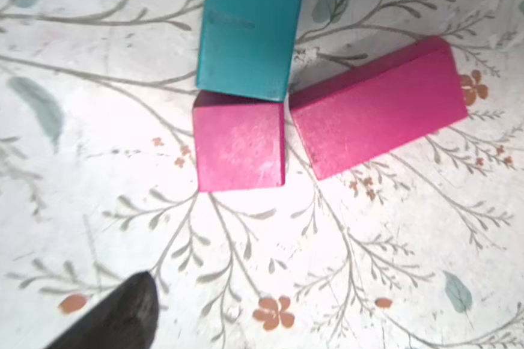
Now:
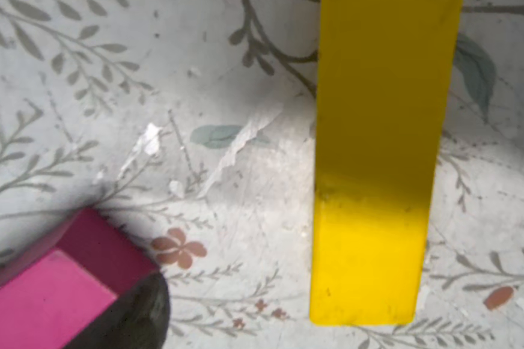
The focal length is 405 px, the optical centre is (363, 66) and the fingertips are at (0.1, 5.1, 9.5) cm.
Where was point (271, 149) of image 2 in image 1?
out of view
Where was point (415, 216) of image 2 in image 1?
out of view
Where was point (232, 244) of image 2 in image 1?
[505, 94]
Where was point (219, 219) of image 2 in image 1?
[507, 72]
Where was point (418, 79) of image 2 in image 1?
out of view
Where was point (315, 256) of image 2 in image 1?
out of view
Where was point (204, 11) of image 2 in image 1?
out of view
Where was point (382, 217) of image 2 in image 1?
out of view
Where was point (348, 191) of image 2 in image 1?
out of view
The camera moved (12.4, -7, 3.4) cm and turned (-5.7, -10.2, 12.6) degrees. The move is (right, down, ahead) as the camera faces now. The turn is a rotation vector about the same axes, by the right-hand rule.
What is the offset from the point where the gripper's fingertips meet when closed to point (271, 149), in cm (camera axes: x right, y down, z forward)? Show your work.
Same point in image 1: out of view, so can't triangulate
Depth by eye ≈ 10.9 cm
Right of the camera = (x - centre x) × depth / focal length = (271 - 363) × 10.9 / 405 = -2.5 cm
Down from the camera = (y - centre y) × depth / focal length = (149 - 66) × 10.9 / 405 = 2.2 cm
From the fingertips = (right, down, depth) - fingertips = (-2.5, 2.2, 10.9) - (0.1, 5.1, 9.5) = (-2.6, -2.9, 1.4) cm
Would the fingertips close on that exact spot? no
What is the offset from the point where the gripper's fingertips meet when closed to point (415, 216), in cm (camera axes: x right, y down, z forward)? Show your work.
Same point in image 1: out of view, so can't triangulate
Depth by eye ≈ 10.2 cm
Right of the camera ≈ 1.3 cm
Down from the camera ≈ 3.5 cm
From the fingertips = (right, down, depth) - fingertips = (1.3, 3.5, 10.2) - (0.1, 5.1, 9.5) = (1.2, -1.6, 0.7) cm
Would the fingertips close on that exact spot? maybe
